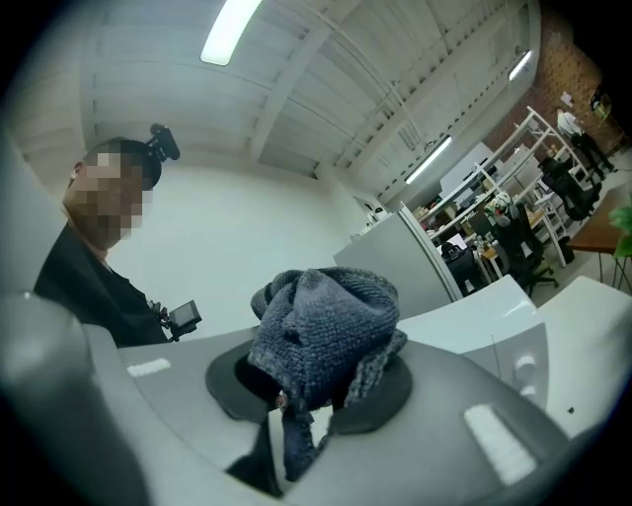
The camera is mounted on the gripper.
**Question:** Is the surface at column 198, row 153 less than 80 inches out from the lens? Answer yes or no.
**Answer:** yes

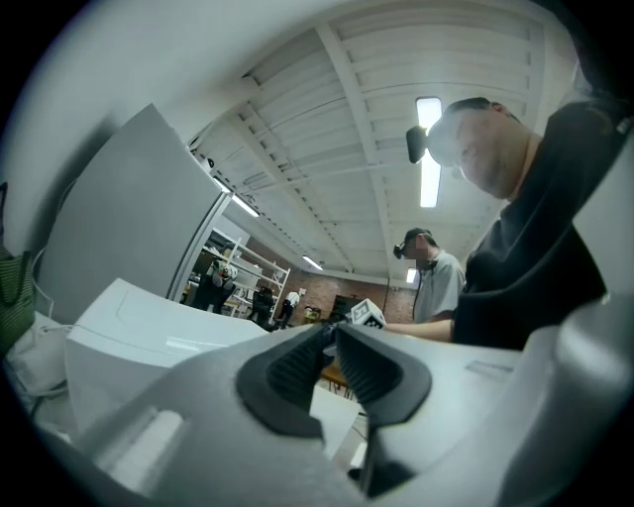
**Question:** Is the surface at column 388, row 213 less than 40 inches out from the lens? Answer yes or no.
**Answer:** no

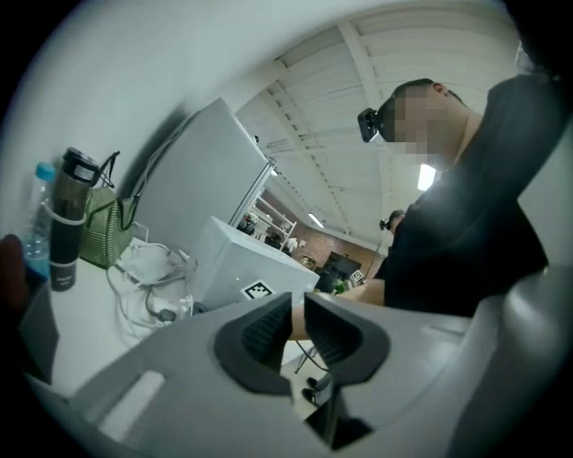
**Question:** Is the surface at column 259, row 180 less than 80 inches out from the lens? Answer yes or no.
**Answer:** yes

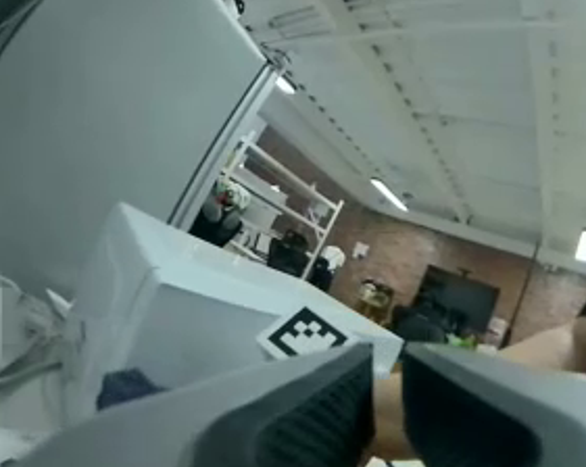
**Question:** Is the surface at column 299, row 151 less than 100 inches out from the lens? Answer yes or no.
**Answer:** no

